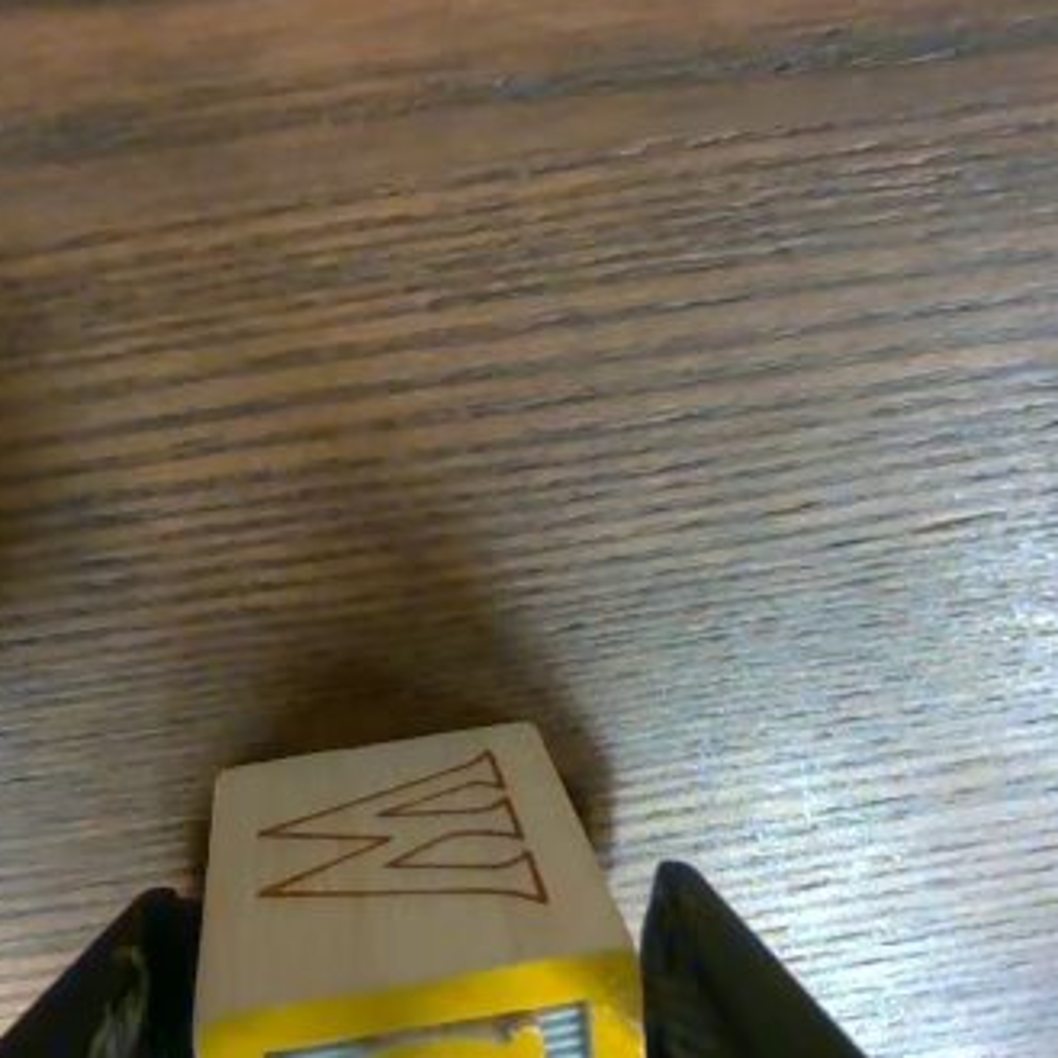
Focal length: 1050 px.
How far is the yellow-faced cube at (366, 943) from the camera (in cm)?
7.7
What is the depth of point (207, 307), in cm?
8.1
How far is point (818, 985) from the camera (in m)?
0.111
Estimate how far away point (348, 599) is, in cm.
9.1
